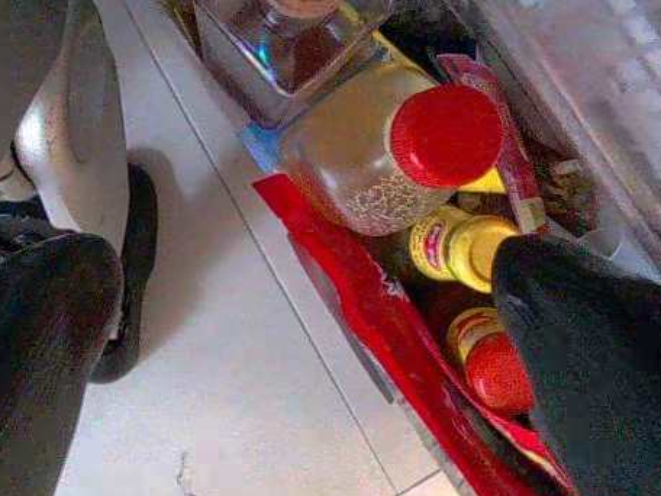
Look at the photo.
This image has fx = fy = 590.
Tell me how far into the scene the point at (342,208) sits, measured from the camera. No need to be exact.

About 27 centimetres

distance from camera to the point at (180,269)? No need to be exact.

About 58 centimetres

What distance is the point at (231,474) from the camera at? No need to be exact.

About 62 centimetres

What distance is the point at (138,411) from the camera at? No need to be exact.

About 60 centimetres

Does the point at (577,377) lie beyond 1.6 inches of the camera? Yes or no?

Yes

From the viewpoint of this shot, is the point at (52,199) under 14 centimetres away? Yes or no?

No

